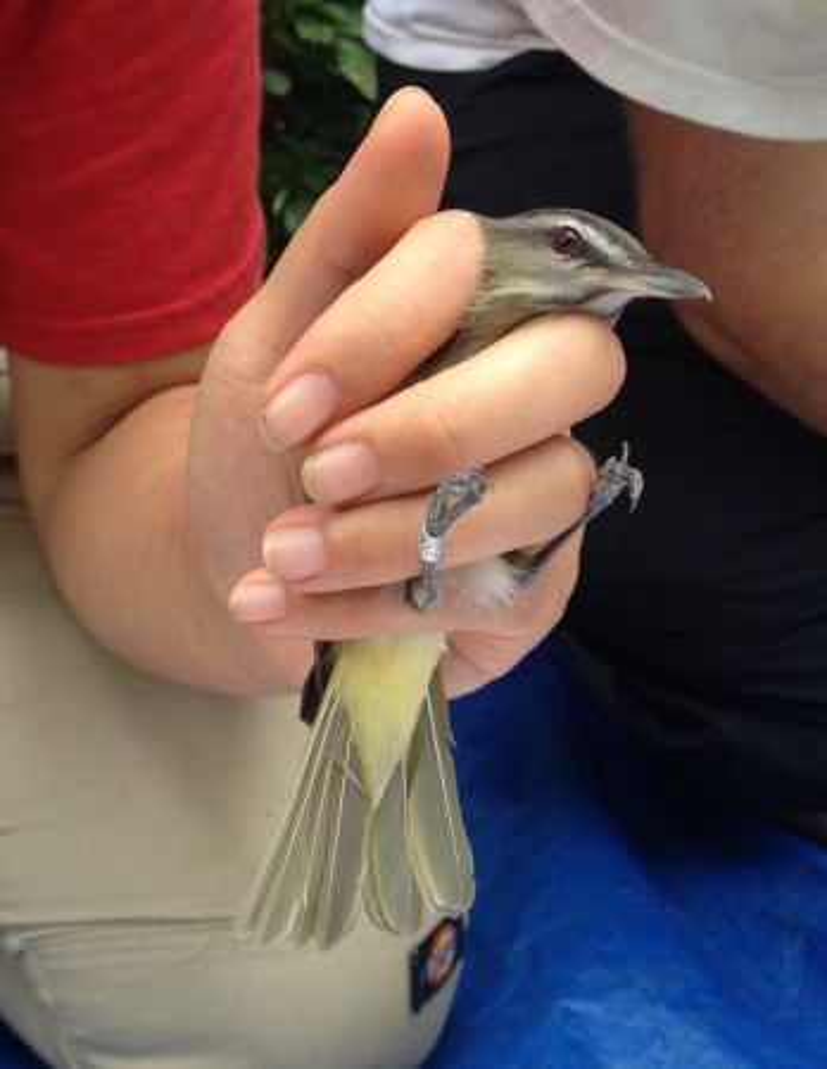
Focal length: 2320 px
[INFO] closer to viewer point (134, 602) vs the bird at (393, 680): the bird at (393, 680)
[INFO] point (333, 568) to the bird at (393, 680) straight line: 0.06m
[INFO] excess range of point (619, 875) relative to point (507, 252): 0.19m
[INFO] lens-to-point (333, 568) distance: 0.32m
